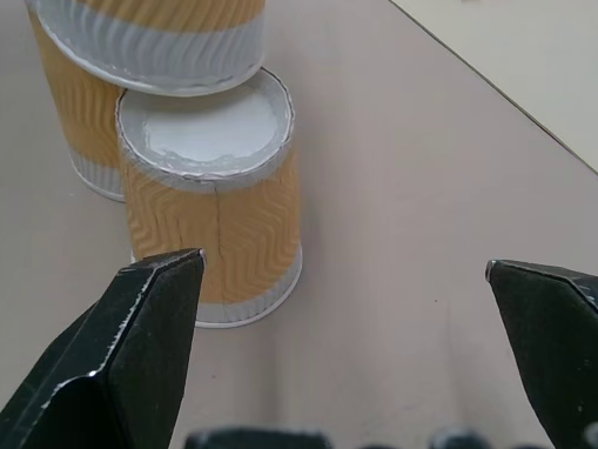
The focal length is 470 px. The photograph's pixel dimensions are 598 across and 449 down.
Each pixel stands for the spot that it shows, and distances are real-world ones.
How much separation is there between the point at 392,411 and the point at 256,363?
0.195 ft

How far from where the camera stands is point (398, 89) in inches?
12.28

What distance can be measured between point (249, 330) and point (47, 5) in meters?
0.14

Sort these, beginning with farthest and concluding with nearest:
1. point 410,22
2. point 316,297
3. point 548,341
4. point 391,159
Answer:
point 410,22, point 391,159, point 316,297, point 548,341

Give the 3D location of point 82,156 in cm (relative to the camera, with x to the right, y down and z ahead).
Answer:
(-9.6, -3.0, 20.8)

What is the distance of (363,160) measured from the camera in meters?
0.27

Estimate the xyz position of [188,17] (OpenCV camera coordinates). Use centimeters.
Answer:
(-3.1, -5.9, 13.4)

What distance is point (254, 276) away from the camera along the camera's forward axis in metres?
0.17

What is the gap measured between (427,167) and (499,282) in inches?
7.19

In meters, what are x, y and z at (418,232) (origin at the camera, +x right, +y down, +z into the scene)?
(0.063, 0.004, 0.240)

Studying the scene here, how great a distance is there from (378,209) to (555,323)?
6.80 inches

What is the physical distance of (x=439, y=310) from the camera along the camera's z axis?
0.21 m

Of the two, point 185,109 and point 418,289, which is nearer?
point 185,109

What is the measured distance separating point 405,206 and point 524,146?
0.344 ft

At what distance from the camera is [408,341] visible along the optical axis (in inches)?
8.01

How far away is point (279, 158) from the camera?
14.4 cm

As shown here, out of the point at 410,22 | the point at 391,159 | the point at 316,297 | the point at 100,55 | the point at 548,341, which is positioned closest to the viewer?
the point at 548,341

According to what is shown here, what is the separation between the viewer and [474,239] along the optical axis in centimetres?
24.2

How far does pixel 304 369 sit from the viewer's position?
0.19 m

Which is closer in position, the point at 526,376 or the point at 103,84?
the point at 526,376

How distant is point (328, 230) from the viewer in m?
0.23

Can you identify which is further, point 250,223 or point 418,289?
point 418,289
